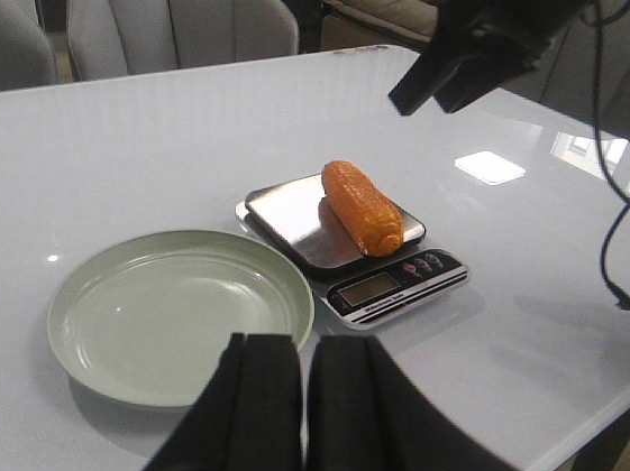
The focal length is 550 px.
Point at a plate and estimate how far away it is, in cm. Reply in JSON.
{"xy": [143, 320], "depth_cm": 43.5}
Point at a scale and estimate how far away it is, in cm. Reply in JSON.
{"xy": [367, 291], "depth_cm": 46.4}
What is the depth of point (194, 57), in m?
1.220
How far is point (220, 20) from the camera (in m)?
1.202
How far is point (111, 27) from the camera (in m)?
1.081
